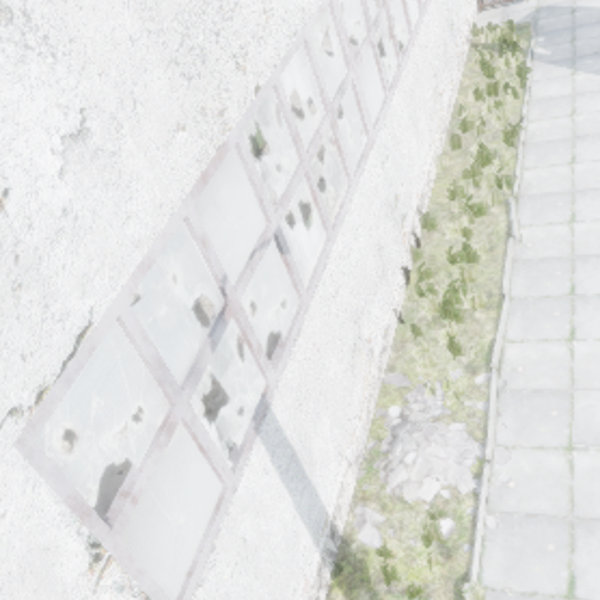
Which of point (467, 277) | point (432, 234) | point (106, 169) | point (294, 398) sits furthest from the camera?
point (432, 234)

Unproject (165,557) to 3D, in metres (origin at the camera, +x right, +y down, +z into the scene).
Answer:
(-1.85, 3.54, 9.54)

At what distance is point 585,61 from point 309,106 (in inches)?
290

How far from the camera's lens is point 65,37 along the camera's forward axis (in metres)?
4.82

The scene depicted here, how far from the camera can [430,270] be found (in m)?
12.3

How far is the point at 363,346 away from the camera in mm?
10175

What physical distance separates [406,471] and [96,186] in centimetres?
603

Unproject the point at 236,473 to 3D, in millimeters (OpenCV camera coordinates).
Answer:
(-613, 1684, 6725)

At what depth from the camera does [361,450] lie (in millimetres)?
9881

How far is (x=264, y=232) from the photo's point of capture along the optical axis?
7.59 meters

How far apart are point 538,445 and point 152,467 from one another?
5.67 metres

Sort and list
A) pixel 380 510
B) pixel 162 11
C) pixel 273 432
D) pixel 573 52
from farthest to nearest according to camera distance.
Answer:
pixel 573 52, pixel 380 510, pixel 273 432, pixel 162 11

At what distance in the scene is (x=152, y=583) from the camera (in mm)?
5461

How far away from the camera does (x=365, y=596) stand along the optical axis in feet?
27.3

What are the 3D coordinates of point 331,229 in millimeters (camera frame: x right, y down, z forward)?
(431, -952, 9318)

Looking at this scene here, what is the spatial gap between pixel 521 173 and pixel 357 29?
11.9m

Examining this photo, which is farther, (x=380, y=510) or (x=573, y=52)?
(x=573, y=52)

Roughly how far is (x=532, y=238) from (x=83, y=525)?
32.4 ft

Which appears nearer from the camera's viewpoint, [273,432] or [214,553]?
[214,553]

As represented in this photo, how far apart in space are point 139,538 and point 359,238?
5384mm

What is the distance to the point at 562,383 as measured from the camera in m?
9.78

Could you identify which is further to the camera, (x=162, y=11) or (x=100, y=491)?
(x=100, y=491)

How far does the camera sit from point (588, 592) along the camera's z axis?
7.54m
